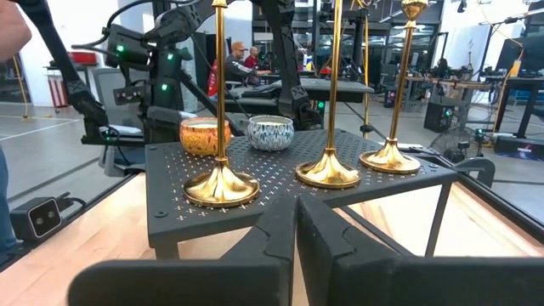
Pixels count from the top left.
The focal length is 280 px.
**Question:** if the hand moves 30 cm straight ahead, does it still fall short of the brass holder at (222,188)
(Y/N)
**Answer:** N.

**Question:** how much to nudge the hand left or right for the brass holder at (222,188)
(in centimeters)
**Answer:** Left: 5.0 cm.

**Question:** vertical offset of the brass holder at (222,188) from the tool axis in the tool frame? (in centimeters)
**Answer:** Down: 4.9 cm.

